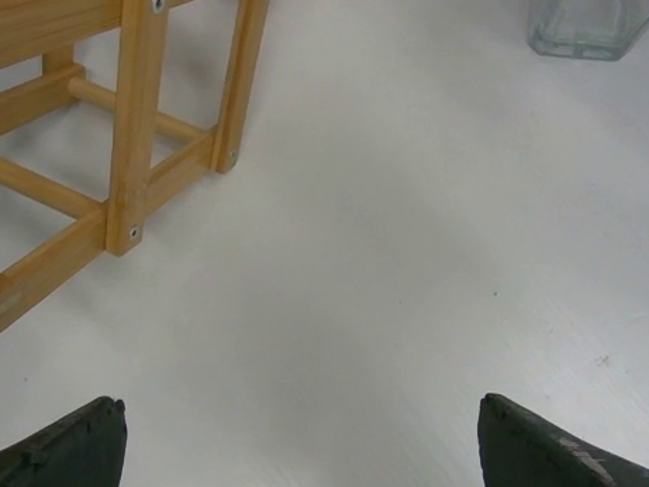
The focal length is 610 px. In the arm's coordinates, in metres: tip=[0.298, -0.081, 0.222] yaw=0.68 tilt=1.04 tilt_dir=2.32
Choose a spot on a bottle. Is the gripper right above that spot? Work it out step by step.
Bottle: pixel (589, 26)
Where the gripper would land: (345, 416)
Error right in the picture ≈ 0.150 m
Error up in the picture ≈ 0.226 m
Picture right, in the arm's axes = (cos(yaw), sin(yaw)) = (cos(0.68), sin(0.68)) = (0.778, 0.629)
Picture up, in the arm's axes = (-sin(yaw), cos(yaw)) = (-0.629, 0.778)
Move = error right × picture right + error up × picture up = 0.150 × (0.778, 0.629) + 0.226 × (-0.629, 0.778) = (-0.025, 0.270) m
Target = tip + move = (0.298, -0.081) + (-0.025, 0.270) = (0.273, 0.189) m
Distance to move = √((-0.025)² + 0.270²) = 0.271 m
Lined up (within 0.02 m)? 0.271 ≥ 0.02, so no
